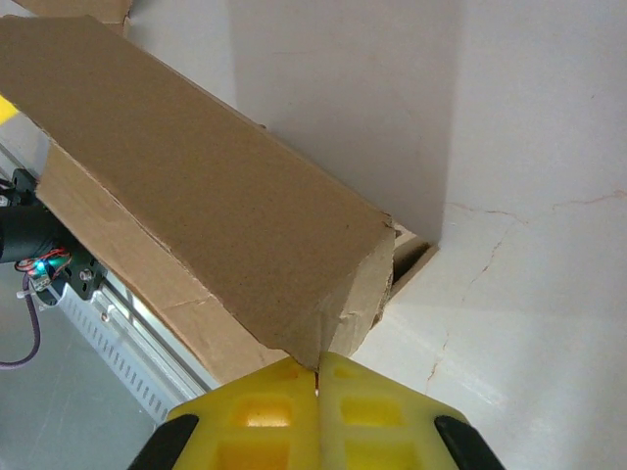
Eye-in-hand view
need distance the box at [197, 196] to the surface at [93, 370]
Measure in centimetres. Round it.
45
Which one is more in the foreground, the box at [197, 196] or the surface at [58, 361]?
box at [197, 196]
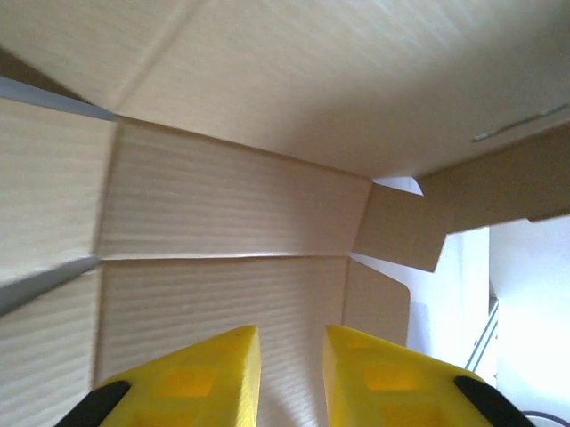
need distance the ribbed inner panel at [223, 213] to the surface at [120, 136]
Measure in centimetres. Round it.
5
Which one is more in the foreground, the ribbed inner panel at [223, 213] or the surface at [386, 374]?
surface at [386, 374]
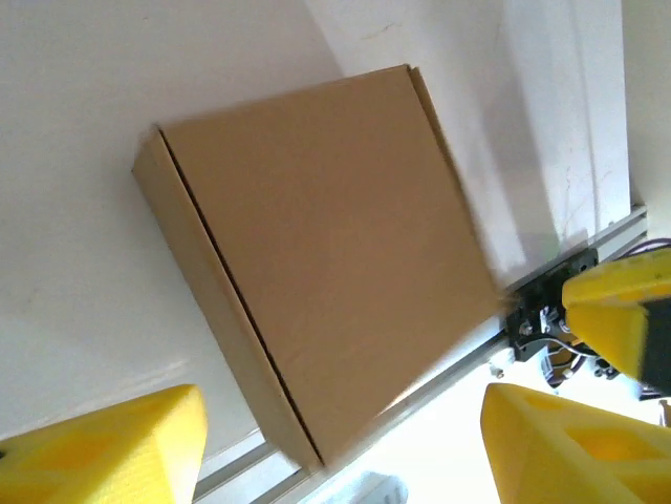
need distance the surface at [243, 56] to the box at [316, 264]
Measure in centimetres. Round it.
13
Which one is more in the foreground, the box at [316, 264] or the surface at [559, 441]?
surface at [559, 441]
